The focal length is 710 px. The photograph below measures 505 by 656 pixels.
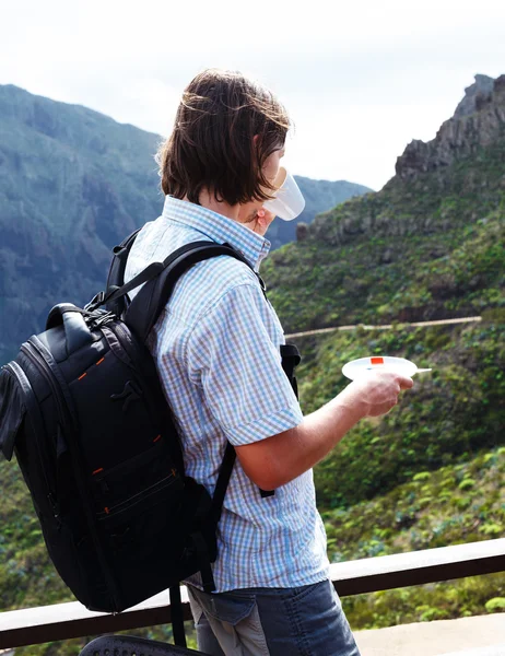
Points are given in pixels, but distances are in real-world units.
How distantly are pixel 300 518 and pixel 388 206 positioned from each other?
2698 centimetres

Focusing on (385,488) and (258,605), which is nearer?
(258,605)

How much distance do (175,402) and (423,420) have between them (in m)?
12.5

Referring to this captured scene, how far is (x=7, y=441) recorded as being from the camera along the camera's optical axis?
41.3 inches

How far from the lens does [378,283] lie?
73.3 ft

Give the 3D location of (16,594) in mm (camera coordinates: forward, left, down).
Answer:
(11047, 3665, 4141)

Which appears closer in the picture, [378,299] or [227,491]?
[227,491]

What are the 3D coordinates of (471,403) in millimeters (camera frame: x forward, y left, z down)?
(12719, -3926, 1361)

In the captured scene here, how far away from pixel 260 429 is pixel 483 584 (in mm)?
4935

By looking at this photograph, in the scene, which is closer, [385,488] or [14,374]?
[14,374]

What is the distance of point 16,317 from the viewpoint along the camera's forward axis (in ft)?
196

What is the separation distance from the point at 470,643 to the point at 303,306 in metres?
21.2

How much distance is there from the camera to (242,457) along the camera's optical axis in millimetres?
1046

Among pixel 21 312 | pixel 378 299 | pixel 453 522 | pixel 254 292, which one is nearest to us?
pixel 254 292

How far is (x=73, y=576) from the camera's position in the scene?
108cm

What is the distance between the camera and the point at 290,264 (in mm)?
27281

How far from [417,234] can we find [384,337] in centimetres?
783

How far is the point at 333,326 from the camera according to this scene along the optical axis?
21.5m

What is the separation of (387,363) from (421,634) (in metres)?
1.49

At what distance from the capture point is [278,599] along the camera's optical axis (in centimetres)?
111

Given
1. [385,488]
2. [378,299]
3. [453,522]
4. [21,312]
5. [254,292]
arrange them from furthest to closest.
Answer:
[21,312] > [378,299] > [385,488] > [453,522] > [254,292]

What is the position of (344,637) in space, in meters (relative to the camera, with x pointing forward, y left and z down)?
(1.15, -0.15, 0.50)

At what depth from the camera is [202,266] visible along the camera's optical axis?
1.06 meters
